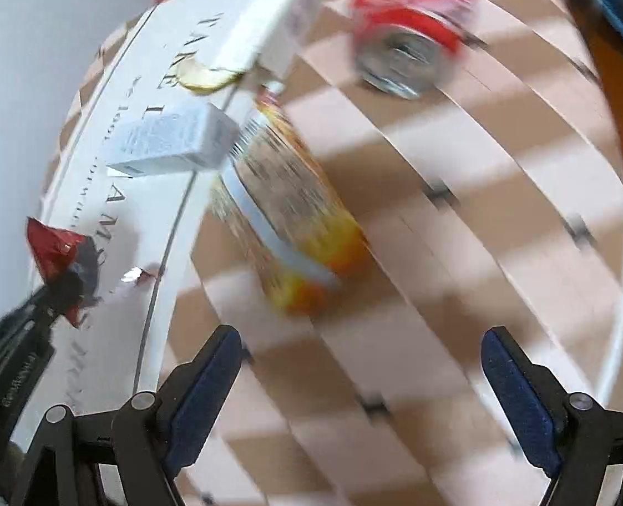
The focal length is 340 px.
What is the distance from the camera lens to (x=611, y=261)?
130mm

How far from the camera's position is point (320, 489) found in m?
0.163

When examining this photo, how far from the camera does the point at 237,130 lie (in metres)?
0.222

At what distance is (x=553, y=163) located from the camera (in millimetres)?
150

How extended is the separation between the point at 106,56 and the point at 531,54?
1.527 feet

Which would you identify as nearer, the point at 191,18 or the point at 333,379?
the point at 333,379

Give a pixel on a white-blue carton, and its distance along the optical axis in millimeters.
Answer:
(168,138), 200 millimeters

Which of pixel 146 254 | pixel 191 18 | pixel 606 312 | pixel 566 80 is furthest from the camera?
pixel 191 18

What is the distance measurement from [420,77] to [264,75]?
0.104 metres

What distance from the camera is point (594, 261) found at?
13.4 centimetres

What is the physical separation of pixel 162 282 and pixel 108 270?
0.224 ft

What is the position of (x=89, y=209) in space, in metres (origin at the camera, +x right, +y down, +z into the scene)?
(-0.210, -0.037, 0.270)

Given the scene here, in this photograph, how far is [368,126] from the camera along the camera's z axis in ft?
0.625

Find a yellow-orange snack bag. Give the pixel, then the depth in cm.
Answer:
[290,205], 15.5 cm

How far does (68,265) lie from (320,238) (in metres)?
0.162

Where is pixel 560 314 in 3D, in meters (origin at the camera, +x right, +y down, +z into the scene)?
(0.124, 0.033, 0.138)

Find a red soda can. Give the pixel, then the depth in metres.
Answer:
(408, 22), 0.136 metres

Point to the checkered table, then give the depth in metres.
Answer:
(419, 249), 0.169 metres

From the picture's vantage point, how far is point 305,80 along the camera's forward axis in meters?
0.213

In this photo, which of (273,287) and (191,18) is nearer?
(273,287)

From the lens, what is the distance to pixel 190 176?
0.753 feet
